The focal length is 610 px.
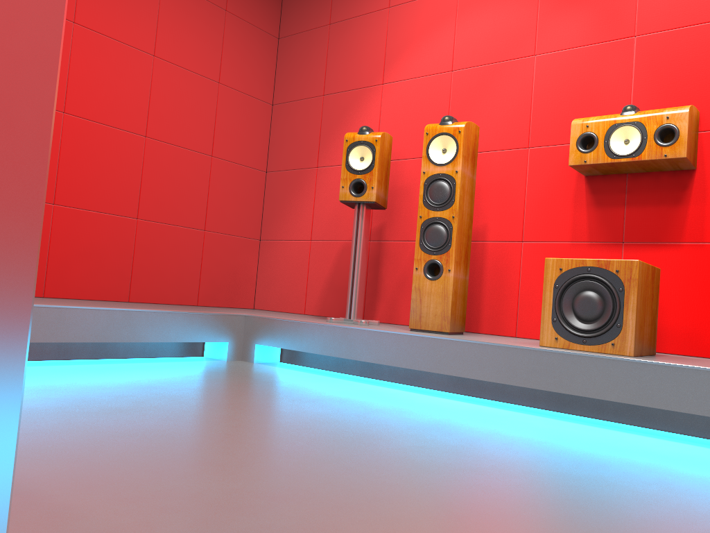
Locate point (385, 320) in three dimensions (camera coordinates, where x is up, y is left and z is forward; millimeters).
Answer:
(-324, -186, 3710)

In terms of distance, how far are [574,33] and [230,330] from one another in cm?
235

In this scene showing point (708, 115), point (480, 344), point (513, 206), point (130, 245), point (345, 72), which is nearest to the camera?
point (480, 344)

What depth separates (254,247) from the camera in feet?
14.5

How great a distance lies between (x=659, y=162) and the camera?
269cm

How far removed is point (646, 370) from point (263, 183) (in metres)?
3.07

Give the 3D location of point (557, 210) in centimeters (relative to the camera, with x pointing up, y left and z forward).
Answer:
(28, -103, 312)

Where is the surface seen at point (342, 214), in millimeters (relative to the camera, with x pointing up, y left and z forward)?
(341, 79, 4001)

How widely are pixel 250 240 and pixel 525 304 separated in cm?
207

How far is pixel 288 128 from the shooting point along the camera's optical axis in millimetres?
4389

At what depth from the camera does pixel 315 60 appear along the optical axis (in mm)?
4289

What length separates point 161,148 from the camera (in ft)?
12.5

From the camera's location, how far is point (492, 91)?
3.41m

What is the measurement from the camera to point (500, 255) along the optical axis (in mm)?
3287

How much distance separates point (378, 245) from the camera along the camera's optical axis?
3.80 m

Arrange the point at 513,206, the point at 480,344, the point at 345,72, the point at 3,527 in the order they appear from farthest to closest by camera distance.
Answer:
the point at 345,72 > the point at 513,206 > the point at 480,344 > the point at 3,527

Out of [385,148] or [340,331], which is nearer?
[340,331]

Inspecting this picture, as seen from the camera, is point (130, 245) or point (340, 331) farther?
point (130, 245)

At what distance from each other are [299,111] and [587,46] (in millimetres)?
1990

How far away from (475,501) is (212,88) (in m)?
3.52

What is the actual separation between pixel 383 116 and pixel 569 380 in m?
2.21

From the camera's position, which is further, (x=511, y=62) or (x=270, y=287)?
(x=270, y=287)

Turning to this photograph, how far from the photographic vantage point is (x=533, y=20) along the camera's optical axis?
10.8 feet
